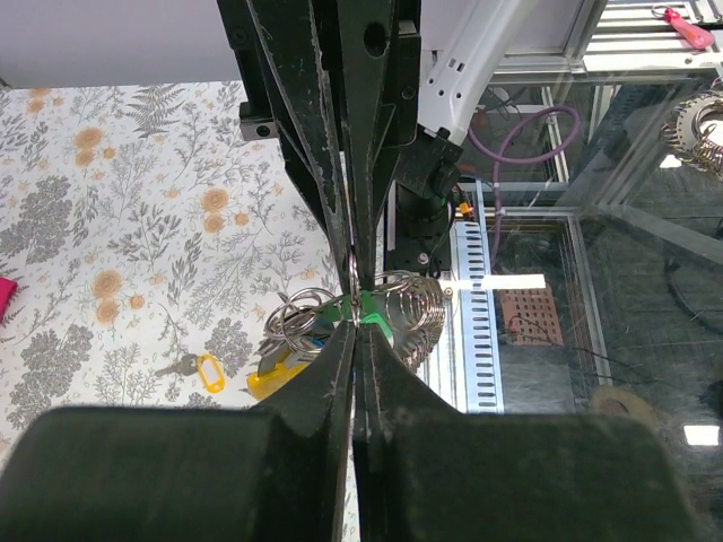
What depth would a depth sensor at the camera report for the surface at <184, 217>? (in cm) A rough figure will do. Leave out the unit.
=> 62
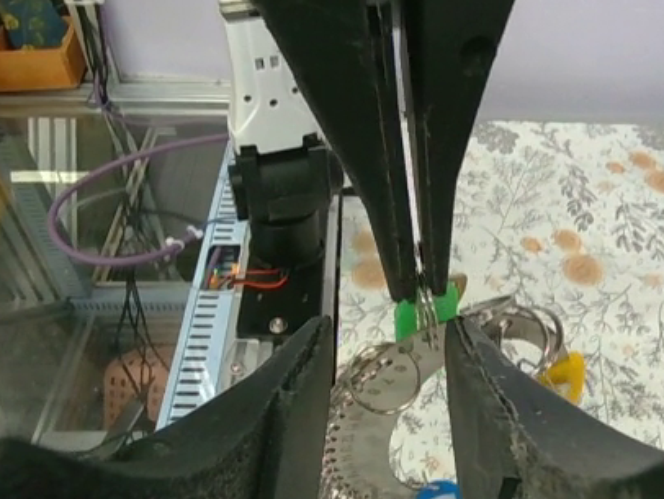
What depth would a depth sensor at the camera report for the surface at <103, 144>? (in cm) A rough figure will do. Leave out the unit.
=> 75
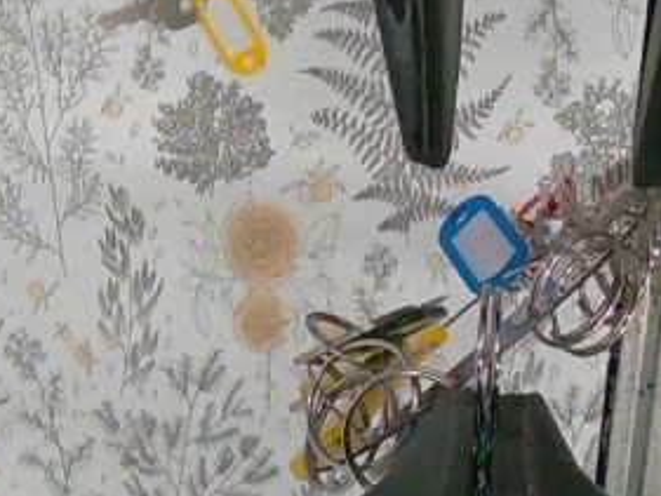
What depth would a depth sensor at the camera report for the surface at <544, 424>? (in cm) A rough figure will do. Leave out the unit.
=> 12
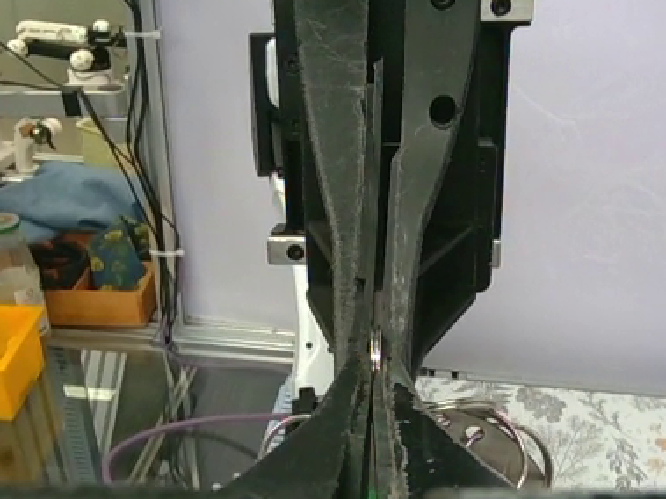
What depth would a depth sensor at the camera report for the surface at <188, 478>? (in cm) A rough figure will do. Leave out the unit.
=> 69
